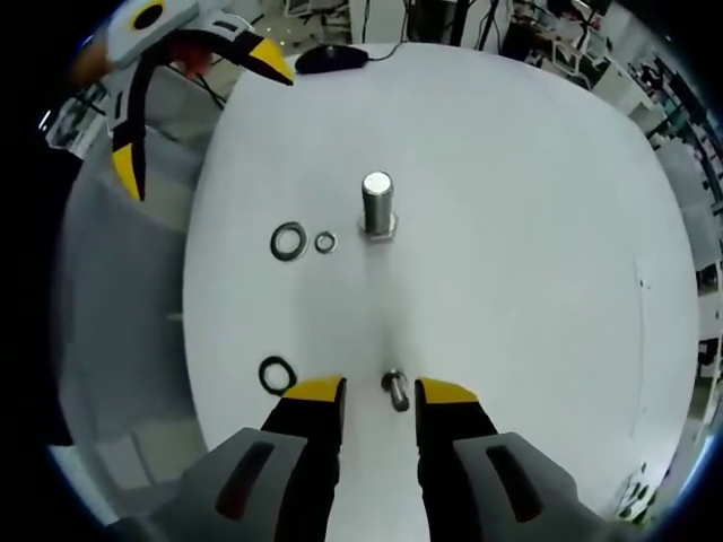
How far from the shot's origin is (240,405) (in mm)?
171

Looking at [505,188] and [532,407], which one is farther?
[505,188]

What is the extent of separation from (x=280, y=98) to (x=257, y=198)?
0.172 meters

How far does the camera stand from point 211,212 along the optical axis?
21.3 cm

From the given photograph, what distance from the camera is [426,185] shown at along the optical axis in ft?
0.679

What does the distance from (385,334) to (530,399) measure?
15.1 centimetres

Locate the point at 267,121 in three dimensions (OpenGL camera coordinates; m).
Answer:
(-0.130, 0.197, -0.238)

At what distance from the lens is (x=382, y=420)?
0.545 ft

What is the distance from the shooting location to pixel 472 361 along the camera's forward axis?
173 millimetres

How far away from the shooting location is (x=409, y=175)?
8.26 inches

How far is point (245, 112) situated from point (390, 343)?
0.350 metres

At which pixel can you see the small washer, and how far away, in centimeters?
(325, 242), 19.9 centimeters

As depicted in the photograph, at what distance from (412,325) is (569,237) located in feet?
0.663

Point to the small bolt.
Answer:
[395,390]

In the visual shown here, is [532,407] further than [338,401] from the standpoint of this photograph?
Yes

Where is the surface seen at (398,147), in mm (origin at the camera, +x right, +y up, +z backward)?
(29, 131, -218)

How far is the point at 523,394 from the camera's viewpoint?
0.163 metres

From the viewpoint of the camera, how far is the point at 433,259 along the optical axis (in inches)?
7.56

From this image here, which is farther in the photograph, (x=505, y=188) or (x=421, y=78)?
(x=421, y=78)
